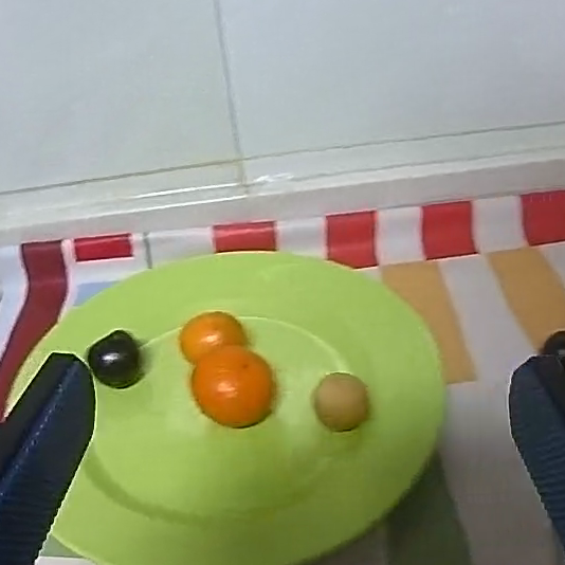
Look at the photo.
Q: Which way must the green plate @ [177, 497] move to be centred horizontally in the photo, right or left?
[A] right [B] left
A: A
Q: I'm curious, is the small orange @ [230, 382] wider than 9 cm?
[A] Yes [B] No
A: B
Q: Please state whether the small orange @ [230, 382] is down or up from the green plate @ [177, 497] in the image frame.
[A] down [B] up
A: B
